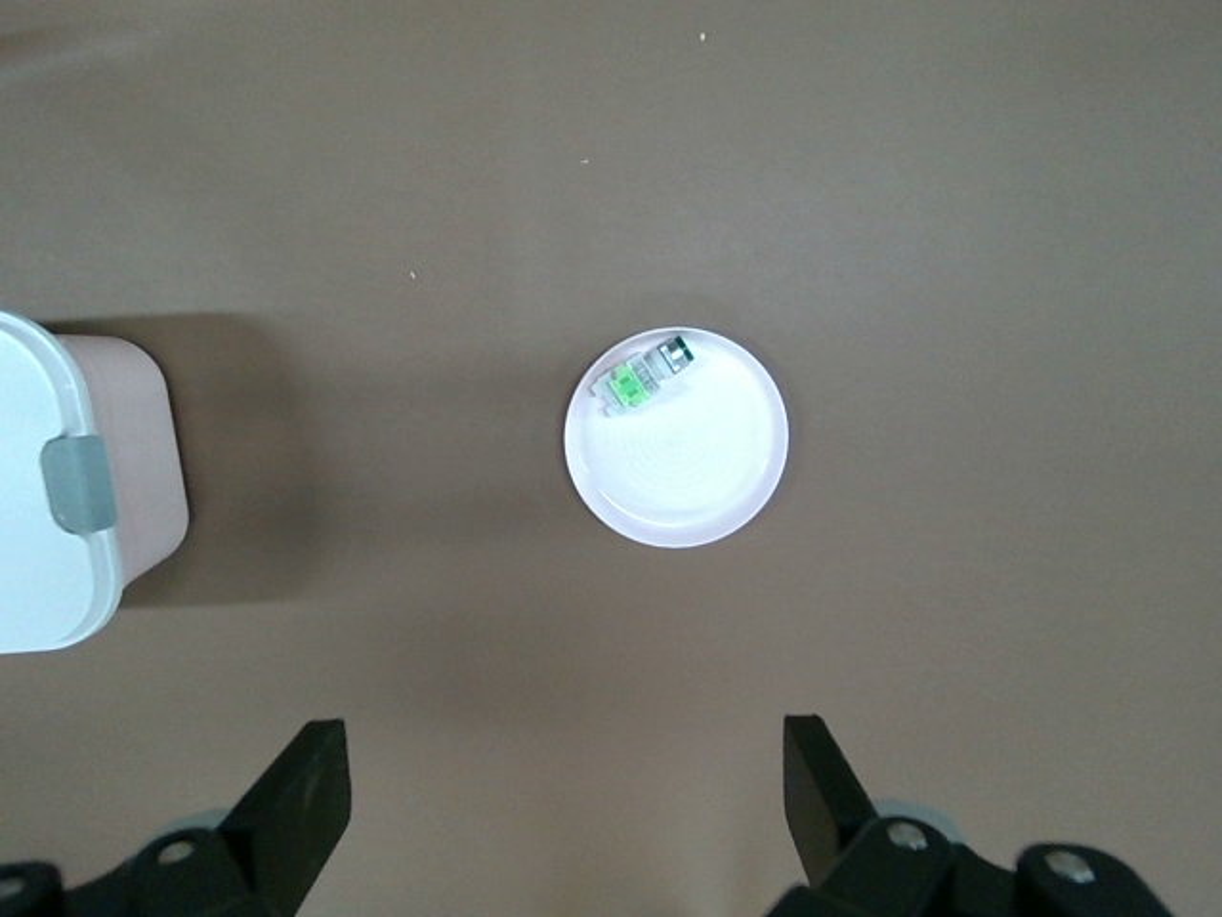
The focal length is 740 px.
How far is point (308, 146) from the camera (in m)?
0.589
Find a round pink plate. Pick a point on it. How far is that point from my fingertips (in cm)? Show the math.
Where the fingertips would meet: pixel (566, 730), depth ≈ 16.4 cm
Round pink plate: pixel (736, 469), depth ≈ 63.2 cm
Ahead = object depth - fingertip depth = 63.2 - 16.4 = 46.8 cm
Right of the fingertips ≈ 11.4 cm
Down from the fingertips ≈ -5.3 cm
Distance = sqrt(ahead^2 + right^2 + down^2) = sqrt(46.8^2 + 11.4^2 + (-5.3)^2) = 48.5 cm
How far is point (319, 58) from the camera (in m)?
0.576
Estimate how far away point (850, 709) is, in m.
0.675
